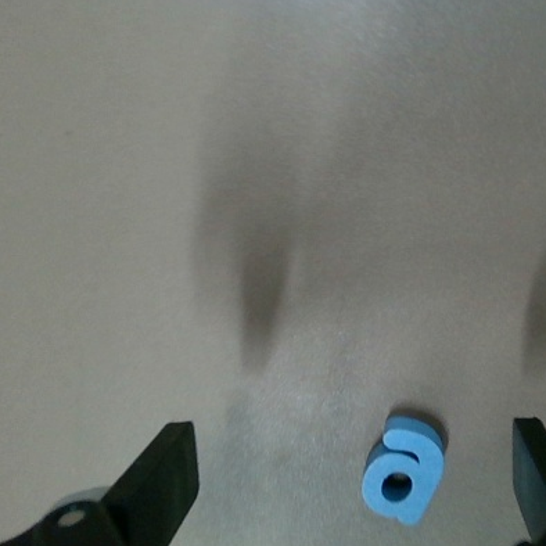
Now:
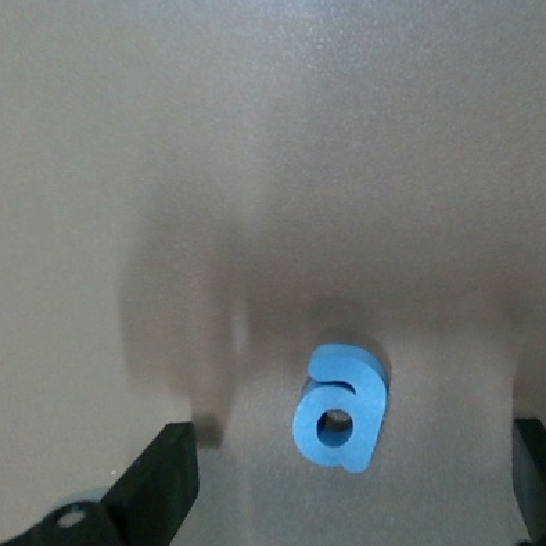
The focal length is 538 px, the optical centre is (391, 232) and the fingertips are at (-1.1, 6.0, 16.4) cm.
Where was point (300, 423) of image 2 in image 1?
[369, 479]
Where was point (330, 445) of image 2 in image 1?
[390, 500]
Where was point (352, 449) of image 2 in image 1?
[408, 506]
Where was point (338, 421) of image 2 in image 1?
[400, 480]
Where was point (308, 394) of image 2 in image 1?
[379, 457]
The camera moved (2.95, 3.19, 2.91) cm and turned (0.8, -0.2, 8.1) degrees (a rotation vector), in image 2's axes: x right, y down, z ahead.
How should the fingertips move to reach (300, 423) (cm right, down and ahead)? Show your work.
Match in image 1: (369, 479)
Lens distortion: small
With the camera's turn undone = (369, 479) rotated by (-0.8, 0.2, -8.1) degrees = (407, 489)
Shift in x = 407 − 300 = 107 px
Pixels from centre = 407 − 391 = 16 px
Depth = (focal length × move right − pixels from centre × move ahead) / shift = (538 × 2.95 − 16 × 2.91) / 107 = (1587.1 − 46.56) / 107 = 1540.54 / 107 = 14.4 cm
Right of the camera = (x − centre x) × depth / focal length = (300 − 391) × 14.4 / 538 = -2.4 cm
Down from the camera = (y − centre y) × depth / focal length = (423 − 232) × 14.4 / 538 = 5.1 cm
From the fingertips = (right, down, depth) − fingertips = (-2.4, 5.1, 14.4) − (-1.1, 6.0, 16.4) = (-1.3, -0.9, -2.0) cm
Would closing now pinch that exact spot? maybe
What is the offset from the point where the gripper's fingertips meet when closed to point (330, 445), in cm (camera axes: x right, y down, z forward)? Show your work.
Match in image 1: (390, 500)
Lens distortion: small
With the camera's turn undone = (390, 500) rotated by (-0.8, 0.2, -8.1) degrees = (430, 507)
Shift in x = 430 − 330 = 100 px
Pixels from centre = 430 − 391 = 39 px
Depth = (focal length × move right − pixels from centre × move ahead) / shift = (538 × 2.95 − 39 × 2.91) / 100 = (1587.1 − 113.49) / 100 = 1473.61 / 100 = 14.7 cm
Right of the camera = (x − centre x) × depth / focal length = (330 − 391) × 14.7 / 538 = -1.7 cm
Down from the camera = (y − centre y) × depth / focal length = (445 − 232) × 14.7 / 538 = 5.8 cm
From the fingertips = (right, down, depth) − fingertips = (-1.7, 5.8, 14.7) − (-1.1, 6.0, 16.4) = (-0.6, -0.2, -1.7) cm
Would closing now pinch that exact spot? yes
